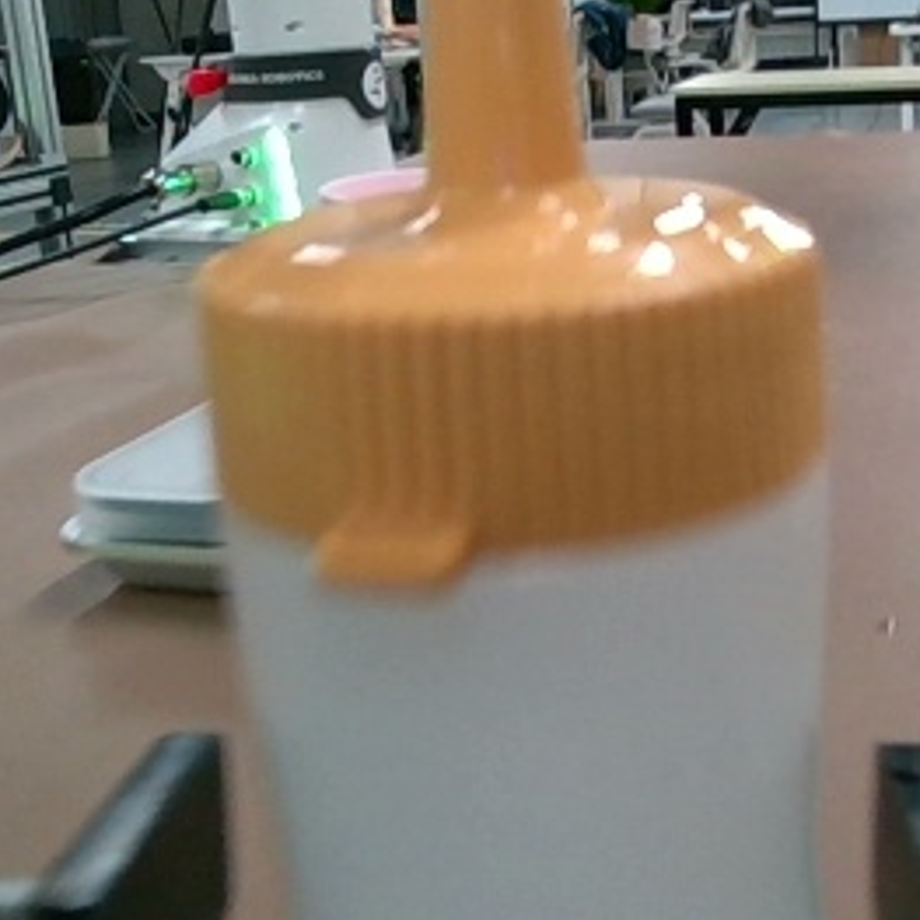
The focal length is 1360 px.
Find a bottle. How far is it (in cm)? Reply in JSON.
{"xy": [519, 501], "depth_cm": 9.3}
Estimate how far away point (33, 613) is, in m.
0.423
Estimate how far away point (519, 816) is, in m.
0.098
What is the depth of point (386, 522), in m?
0.092
